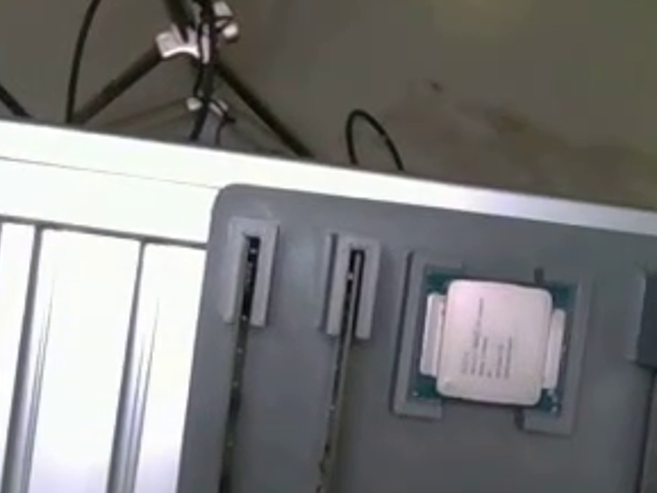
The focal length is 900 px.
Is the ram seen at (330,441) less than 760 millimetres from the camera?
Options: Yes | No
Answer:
Yes
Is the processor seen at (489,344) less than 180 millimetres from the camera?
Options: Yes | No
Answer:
No
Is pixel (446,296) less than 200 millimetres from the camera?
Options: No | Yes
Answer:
No
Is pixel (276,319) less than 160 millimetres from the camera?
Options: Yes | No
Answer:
No
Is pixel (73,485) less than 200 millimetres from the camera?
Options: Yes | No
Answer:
No
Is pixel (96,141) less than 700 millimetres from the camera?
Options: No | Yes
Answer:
Yes
